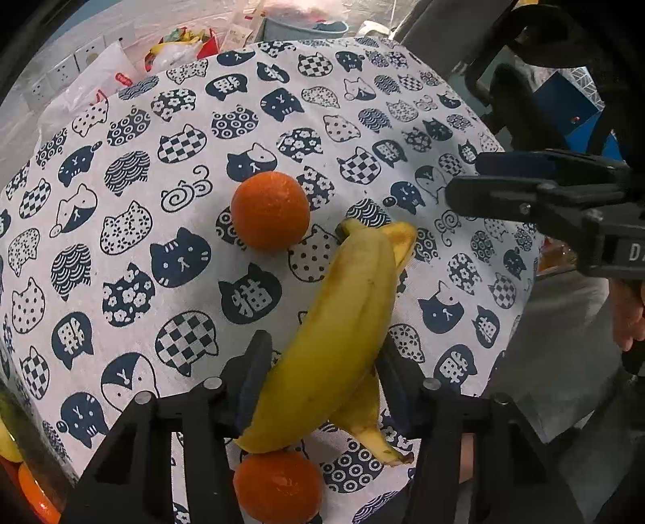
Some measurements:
What distance is the point at (314, 421) from the camera at?
A) 50 mm
B) 93 mm
B) 93 mm
which one is more distant the point at (222, 194) or the point at (174, 335)
A) the point at (222, 194)
B) the point at (174, 335)
A) the point at (222, 194)
Please report the distance between the lens and the point at (346, 191).
A) 189 mm
B) 358 mm
A) 189 mm
Along the viewing direction, how far away is the point at (179, 263)?
A) 66 mm
B) 136 mm
B) 136 mm
I'd like the distance from the camera to the point at (440, 304).
A) 172 mm
B) 42 mm
C) 21 mm
D) 85 mm
A) 172 mm
How far away does the point at (300, 192) sit from the point where this was shot?
A) 135 mm
B) 74 mm
C) 41 mm
A) 135 mm
Please determine how far apart the point at (300, 192) and the point at (179, 263) are.
A) 47 mm
B) 159 mm
C) 86 mm
C) 86 mm
